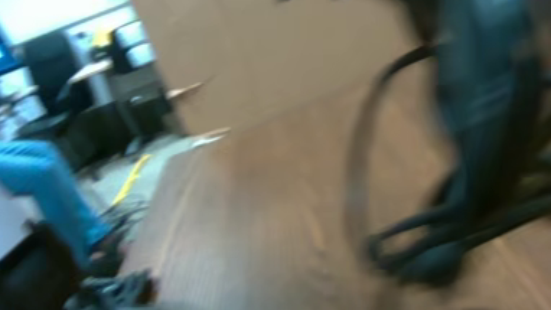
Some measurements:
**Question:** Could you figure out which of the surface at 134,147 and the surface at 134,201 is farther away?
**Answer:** The surface at 134,147.

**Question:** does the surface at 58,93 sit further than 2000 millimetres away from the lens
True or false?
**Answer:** True.

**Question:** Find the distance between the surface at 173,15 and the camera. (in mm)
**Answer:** 834 millimetres.

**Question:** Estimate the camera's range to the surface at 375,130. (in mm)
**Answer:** 693 millimetres.

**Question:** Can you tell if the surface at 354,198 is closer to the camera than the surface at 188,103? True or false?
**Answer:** True.

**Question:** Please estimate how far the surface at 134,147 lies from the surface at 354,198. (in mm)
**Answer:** 3218 millimetres.

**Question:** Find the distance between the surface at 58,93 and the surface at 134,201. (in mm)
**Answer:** 1230 millimetres.

